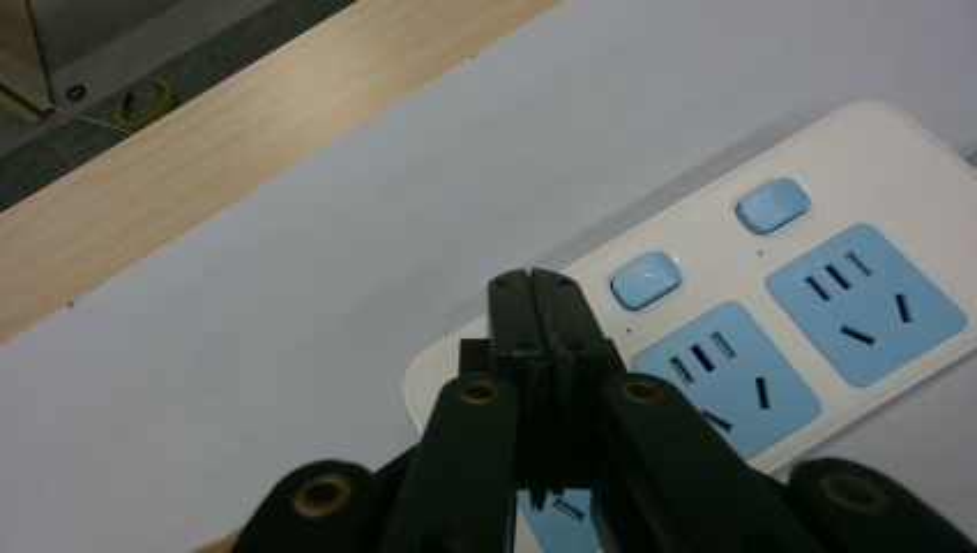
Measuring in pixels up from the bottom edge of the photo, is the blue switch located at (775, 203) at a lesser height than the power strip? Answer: no
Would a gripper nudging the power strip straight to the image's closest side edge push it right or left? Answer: right
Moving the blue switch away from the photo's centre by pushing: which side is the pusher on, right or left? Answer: left
